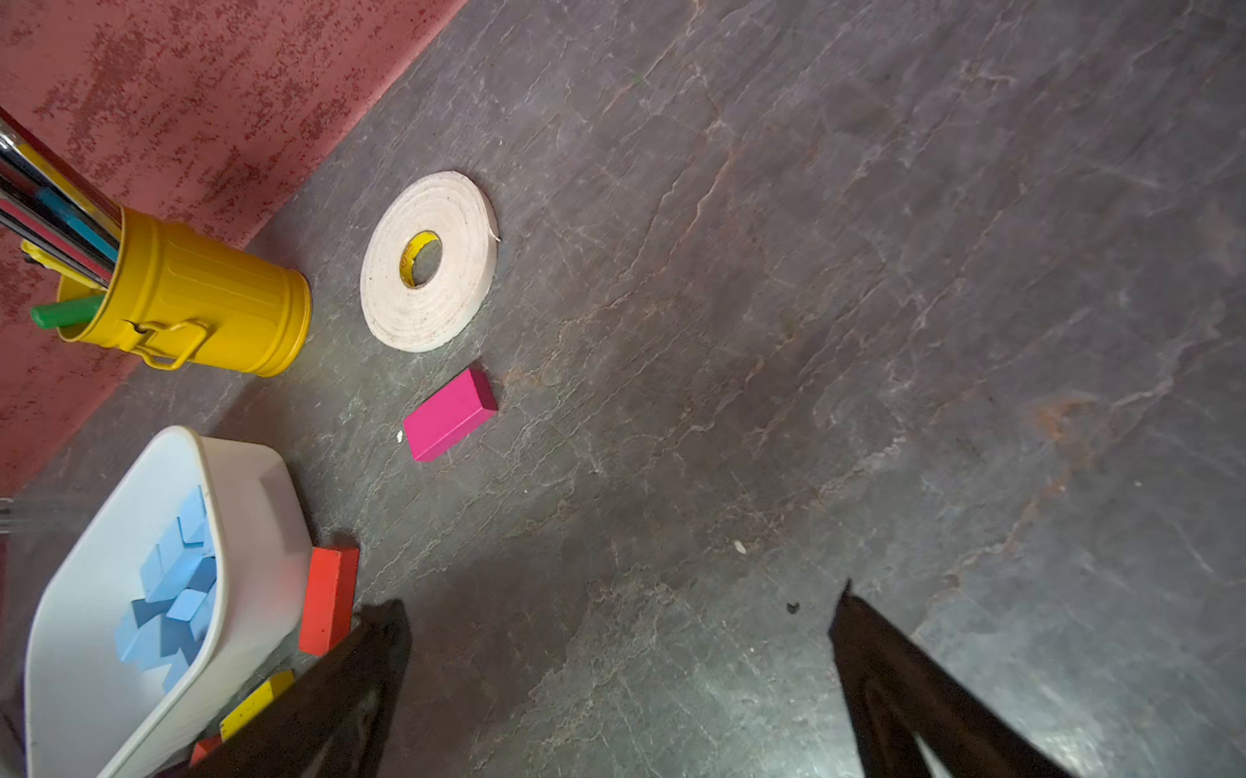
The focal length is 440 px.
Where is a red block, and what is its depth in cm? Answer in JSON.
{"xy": [335, 563], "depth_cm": 28.6}
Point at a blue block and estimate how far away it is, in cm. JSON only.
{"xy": [192, 514], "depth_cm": 33.4}
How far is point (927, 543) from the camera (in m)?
0.172
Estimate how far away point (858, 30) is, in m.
0.220
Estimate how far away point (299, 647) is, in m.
0.285
